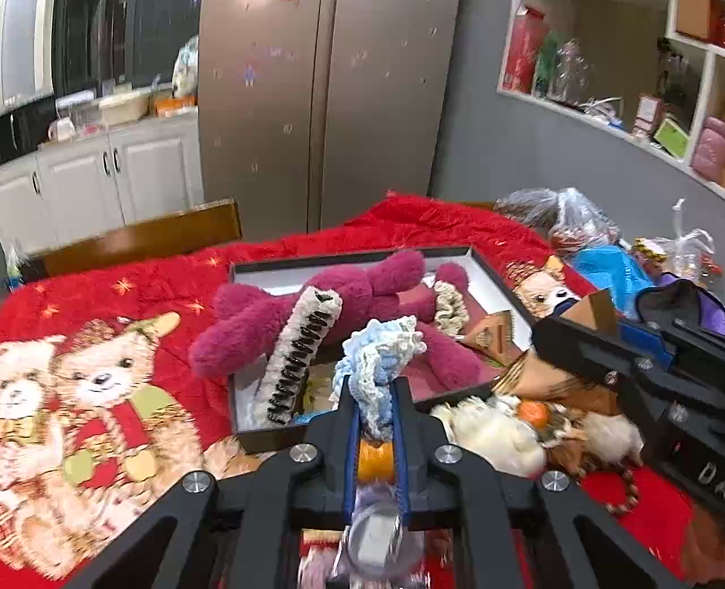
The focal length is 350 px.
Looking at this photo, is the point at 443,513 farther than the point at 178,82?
No

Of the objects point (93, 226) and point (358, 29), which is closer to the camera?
point (358, 29)

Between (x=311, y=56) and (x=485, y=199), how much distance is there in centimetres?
79.0

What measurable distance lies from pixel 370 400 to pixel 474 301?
1.124 feet

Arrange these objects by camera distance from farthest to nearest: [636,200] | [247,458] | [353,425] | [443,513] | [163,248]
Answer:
1. [636,200]
2. [163,248]
3. [247,458]
4. [353,425]
5. [443,513]

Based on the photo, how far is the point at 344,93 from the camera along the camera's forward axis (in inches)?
41.58

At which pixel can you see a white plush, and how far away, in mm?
(494, 437), 214 mm

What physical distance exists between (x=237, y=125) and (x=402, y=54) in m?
0.627

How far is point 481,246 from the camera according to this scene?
1.709ft

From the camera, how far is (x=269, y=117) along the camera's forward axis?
1034 millimetres

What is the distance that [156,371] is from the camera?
0.968 ft

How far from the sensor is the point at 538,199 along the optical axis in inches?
26.51

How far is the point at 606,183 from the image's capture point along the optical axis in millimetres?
695

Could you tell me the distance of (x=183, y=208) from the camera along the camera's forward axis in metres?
1.488

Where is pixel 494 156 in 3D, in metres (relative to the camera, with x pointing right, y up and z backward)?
(0.455, 0.483, -1.082)

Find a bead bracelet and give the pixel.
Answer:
(630, 491)

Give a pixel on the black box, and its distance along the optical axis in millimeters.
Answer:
[262, 437], 232 millimeters

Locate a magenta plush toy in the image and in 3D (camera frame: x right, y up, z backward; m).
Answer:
[354,289], at (-0.006, 0.004, -0.282)

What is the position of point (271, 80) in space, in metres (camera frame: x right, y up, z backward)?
(-0.304, 0.695, -0.953)

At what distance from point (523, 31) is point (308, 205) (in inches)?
39.73

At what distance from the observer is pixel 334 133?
1.140m
